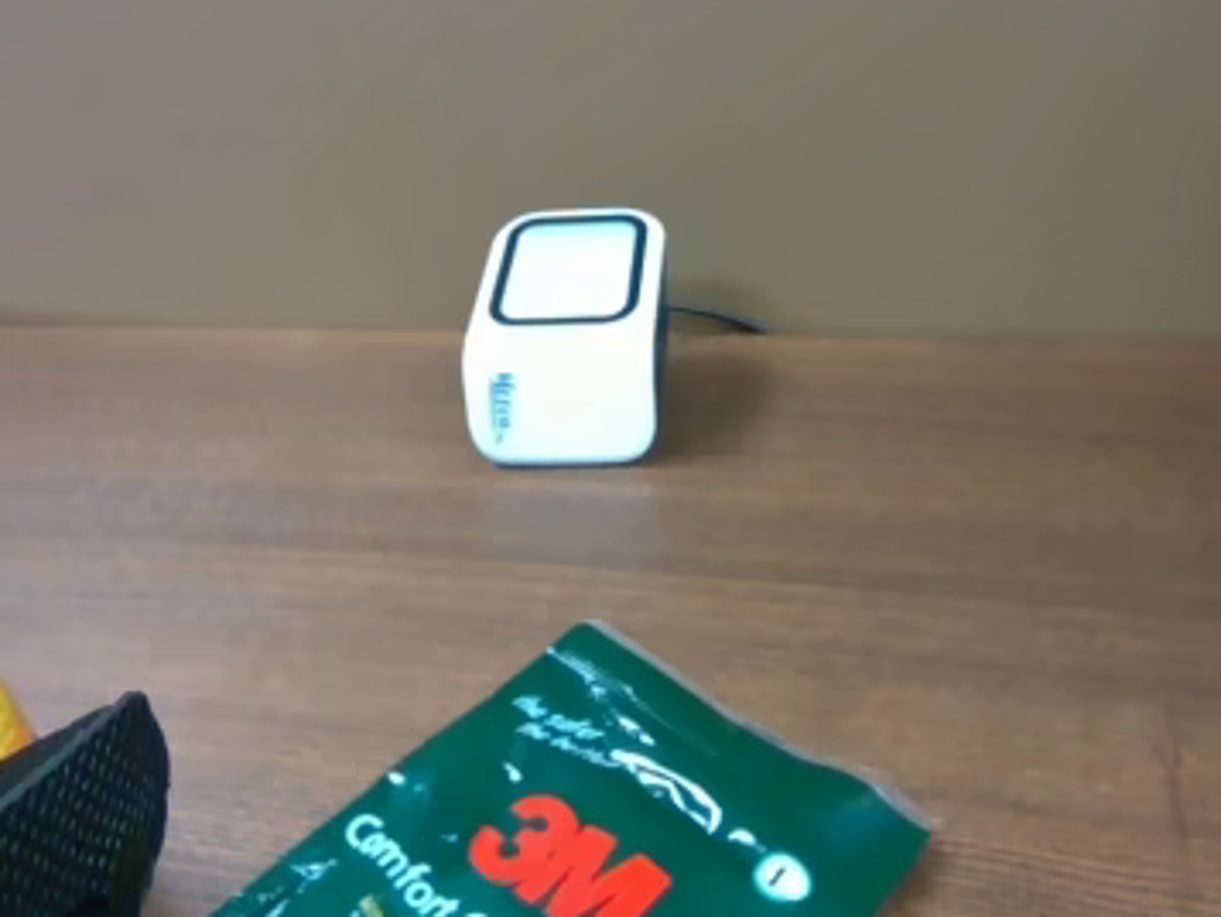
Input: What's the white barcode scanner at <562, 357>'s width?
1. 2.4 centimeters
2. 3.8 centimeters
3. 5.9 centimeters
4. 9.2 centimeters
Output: 4.
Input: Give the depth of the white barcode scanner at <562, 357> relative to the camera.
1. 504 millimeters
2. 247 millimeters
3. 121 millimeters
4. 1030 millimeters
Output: 1.
